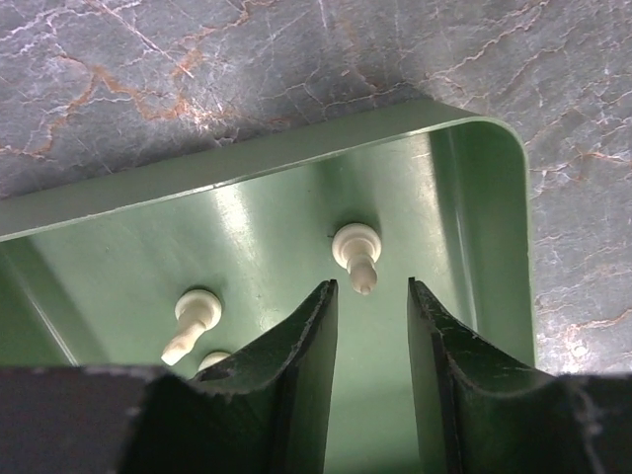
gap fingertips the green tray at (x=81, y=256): 114mm
